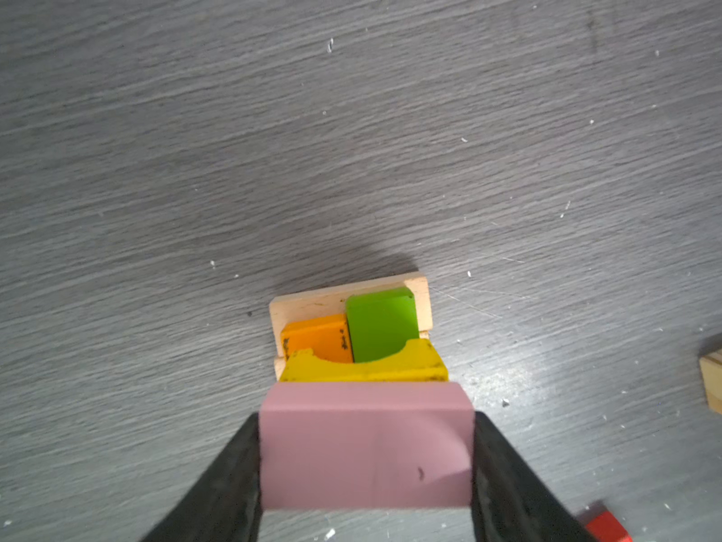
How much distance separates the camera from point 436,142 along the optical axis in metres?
0.145

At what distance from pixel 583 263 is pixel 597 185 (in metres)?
0.038

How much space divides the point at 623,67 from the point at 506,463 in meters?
0.181

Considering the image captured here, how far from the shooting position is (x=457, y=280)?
0.156 meters

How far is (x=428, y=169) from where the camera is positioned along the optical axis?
14.7 centimetres

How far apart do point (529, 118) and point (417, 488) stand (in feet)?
0.509

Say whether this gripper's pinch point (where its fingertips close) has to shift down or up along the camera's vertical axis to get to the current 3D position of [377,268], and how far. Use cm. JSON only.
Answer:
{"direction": "up", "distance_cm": 4.9}

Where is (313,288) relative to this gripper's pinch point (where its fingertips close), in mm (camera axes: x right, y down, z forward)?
(-23, -40, 57)

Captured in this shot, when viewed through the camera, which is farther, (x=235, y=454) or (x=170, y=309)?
(x=170, y=309)

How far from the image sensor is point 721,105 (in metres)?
0.149

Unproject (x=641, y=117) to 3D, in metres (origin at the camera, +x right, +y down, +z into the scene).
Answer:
(0.141, -0.072, 0.148)

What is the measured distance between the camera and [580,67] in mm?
144

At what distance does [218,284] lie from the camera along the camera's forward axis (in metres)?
0.150

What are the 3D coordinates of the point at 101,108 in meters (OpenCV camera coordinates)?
(-0.118, -0.069, 0.136)

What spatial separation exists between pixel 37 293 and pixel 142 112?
3.78 inches

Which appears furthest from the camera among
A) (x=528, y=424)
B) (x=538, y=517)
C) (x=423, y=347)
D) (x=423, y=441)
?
(x=528, y=424)

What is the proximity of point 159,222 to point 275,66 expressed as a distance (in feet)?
0.288

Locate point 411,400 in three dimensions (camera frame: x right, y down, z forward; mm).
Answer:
(14, 33, 84)

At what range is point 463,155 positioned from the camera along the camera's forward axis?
5.78 inches

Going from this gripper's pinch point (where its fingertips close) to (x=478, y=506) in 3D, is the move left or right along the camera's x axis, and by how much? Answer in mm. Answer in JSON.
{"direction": "right", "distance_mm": 31}

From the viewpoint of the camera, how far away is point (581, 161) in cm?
15.0

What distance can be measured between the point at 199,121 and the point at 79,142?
0.055 metres

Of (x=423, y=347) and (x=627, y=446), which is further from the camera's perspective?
(x=627, y=446)

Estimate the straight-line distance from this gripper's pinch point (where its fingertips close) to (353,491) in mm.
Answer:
16

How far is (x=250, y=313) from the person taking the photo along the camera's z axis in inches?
6.02

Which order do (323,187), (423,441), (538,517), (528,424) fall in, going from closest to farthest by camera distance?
(538,517) < (423,441) < (323,187) < (528,424)

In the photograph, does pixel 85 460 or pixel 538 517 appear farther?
pixel 85 460
